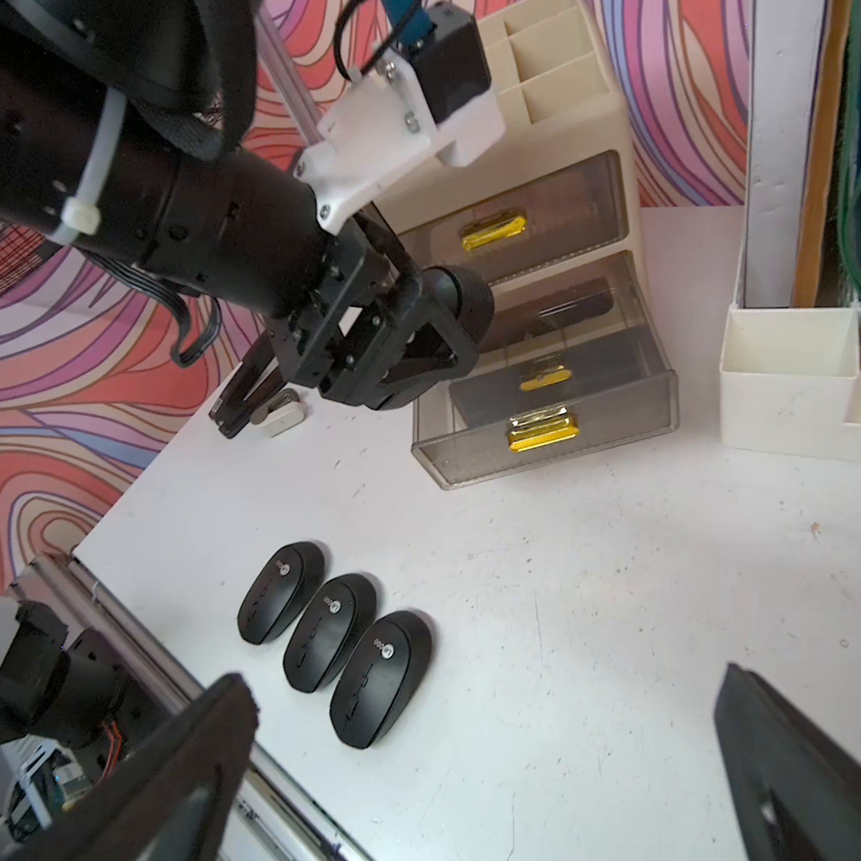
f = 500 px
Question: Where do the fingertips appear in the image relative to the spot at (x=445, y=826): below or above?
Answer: Above.

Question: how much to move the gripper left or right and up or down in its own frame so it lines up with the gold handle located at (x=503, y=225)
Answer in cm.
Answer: Right by 0.4 cm and up by 4.1 cm.

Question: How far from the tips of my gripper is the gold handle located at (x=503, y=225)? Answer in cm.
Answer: About 34.1 cm.

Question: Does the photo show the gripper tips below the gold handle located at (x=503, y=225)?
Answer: Yes.

